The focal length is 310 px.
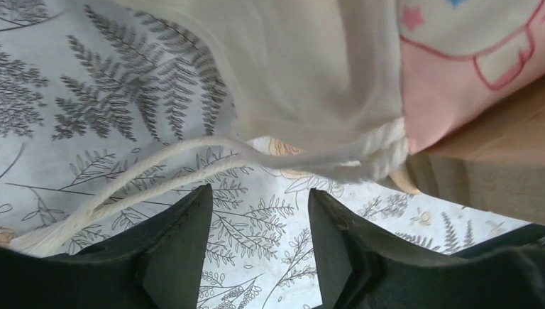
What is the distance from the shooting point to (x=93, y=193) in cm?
16.4

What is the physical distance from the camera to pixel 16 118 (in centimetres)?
15.0

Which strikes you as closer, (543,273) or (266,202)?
(543,273)

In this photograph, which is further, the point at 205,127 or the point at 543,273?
the point at 205,127

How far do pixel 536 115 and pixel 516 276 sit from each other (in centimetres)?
6.7

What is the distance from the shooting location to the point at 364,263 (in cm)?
7.0

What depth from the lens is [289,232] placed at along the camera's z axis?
20.0 cm

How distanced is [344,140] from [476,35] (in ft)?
0.140

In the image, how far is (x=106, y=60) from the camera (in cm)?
16.0

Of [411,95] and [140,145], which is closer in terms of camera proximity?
[411,95]

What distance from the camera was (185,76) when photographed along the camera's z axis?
0.172 m

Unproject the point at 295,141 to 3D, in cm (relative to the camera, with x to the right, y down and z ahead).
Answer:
(0.9, -0.5, 12.5)

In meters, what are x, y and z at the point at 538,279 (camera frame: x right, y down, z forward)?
(0.027, 0.013, 0.032)

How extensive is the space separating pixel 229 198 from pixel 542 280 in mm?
164

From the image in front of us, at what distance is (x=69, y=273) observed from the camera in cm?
4.2

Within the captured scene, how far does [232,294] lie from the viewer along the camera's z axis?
19.3 centimetres

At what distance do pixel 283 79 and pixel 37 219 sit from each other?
151mm

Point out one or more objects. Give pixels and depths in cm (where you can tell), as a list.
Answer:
- ruffle [304, 70]: 10.0 cm
- white cord [140, 179]
